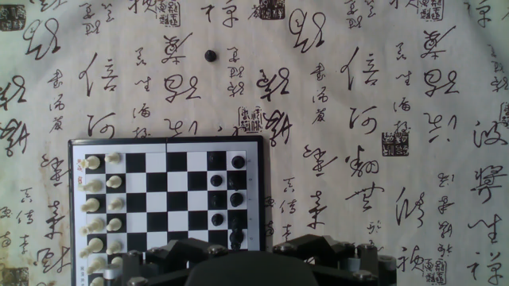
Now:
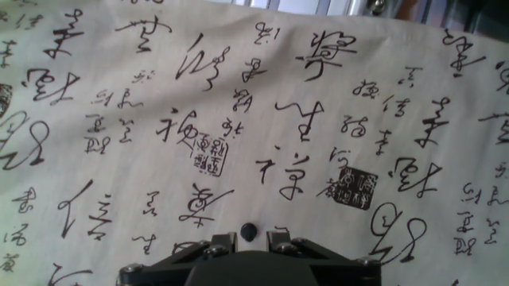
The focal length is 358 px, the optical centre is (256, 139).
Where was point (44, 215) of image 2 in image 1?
[71, 85]
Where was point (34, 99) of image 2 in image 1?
[41, 10]
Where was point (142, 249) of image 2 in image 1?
[144, 88]
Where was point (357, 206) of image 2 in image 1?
[277, 18]
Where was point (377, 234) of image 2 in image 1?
[295, 33]
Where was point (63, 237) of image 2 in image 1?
[88, 95]
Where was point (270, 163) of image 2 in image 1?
[210, 7]
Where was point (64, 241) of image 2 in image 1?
[90, 98]
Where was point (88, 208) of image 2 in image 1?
[99, 72]
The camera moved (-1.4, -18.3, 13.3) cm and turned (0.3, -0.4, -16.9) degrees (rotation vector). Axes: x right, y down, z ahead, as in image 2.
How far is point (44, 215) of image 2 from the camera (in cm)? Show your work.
Same point in image 1: (71, 85)
Lens distortion: small
Corrected for the turn = (71, 85) rotated by (-0.3, 0.4, 16.9) degrees = (98, 36)
Parallax in y = 36 - 215 = -179 px
Pixels from centre = 36 - 139 = -103 px
Depth = (focal length * move down - pixels from centre * move ahead) / parallax = (358 * (-18.3) - (-103) * 13.3) / (-179) = (-6551.4 - (-1369.9)) / (-179) = -5181.5 / (-179) = 28.9 cm
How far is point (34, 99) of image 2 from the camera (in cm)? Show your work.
Same point in image 1: (41, 10)
Lens distortion: small
Corrected for the turn = (41, 10) rotated by (-0.3, 0.4, 16.9) degrees = (91, -44)
Parallax in y = -44 - 99 = -143 px
Pixels from centre = -44 - 139 = -183 px
Depth = (focal length * move down - pixels from centre * move ahead) / parallax = (358 * (-18.3) - (-183) * 13.3) / (-143) = (-6551.4 - (-2433.9)) / (-143) = -4117.5 / (-143) = 28.8 cm
